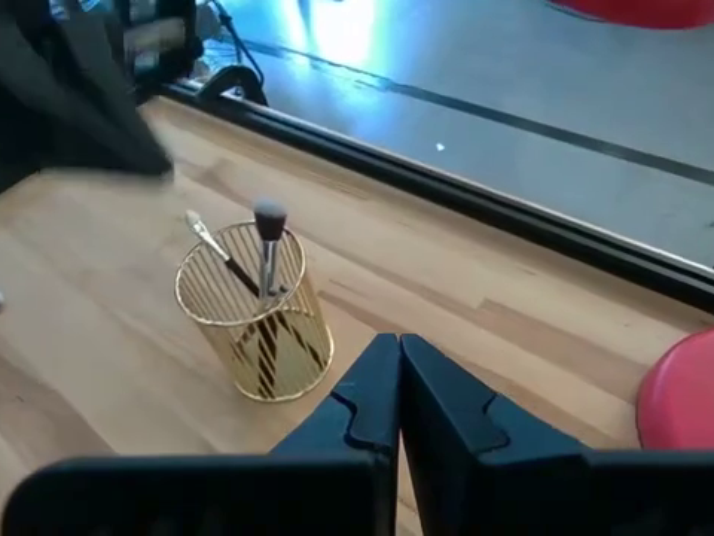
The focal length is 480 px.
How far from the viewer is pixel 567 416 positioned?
0.309 meters

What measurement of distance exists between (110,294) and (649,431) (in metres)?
0.420

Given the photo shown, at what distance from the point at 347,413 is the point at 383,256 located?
348mm

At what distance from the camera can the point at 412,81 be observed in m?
2.266

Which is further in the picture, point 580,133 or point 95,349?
point 580,133

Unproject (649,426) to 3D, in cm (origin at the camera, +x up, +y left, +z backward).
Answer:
(-9.4, -17.4, -28.5)

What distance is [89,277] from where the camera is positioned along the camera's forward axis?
0.439m

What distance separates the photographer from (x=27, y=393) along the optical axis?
0.368m

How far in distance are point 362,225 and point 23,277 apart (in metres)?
0.321

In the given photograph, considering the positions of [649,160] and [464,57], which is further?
[464,57]

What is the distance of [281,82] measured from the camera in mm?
2402

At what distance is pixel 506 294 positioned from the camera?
1.231ft

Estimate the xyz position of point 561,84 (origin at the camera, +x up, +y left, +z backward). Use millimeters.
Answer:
(809, -901, -2115)

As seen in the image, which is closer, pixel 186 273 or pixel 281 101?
pixel 186 273

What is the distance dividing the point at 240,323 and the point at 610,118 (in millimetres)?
2079

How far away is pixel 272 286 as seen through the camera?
30.3 centimetres

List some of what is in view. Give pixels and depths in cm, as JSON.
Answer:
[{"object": "cup", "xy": [256, 319], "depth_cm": 26.1}]

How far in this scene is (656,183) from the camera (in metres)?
1.659
